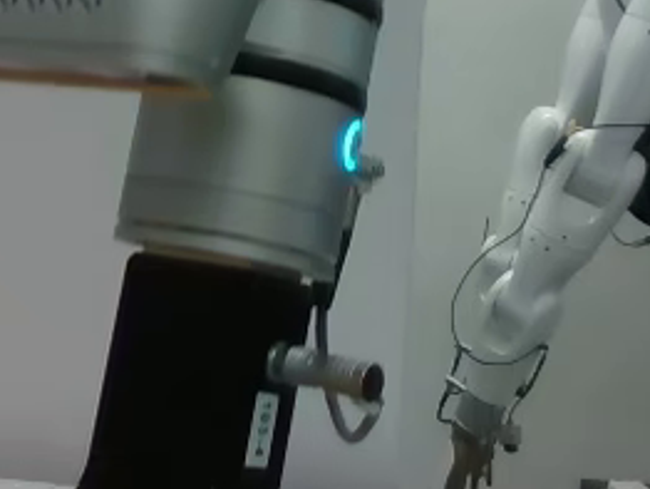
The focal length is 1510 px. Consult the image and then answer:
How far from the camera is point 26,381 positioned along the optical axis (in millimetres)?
820

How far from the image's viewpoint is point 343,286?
806mm

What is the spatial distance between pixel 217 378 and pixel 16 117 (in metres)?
0.443

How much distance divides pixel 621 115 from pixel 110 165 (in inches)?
47.94

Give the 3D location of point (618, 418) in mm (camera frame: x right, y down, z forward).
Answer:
(486, 287, 2614)

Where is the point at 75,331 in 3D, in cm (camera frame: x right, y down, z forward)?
(-13.5, 4.7, 81.6)

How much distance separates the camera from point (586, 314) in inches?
102.41

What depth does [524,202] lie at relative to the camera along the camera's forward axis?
214.7cm

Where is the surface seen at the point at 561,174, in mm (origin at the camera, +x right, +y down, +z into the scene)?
(295, -88, 1924)

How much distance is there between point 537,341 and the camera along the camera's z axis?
1.987 metres

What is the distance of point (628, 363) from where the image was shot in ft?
8.546

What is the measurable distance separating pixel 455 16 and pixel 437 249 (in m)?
0.406

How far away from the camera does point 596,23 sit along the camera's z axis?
2.122 m

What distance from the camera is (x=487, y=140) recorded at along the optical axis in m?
2.636

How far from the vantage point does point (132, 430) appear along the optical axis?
0.396m

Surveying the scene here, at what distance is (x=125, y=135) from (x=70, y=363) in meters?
0.128
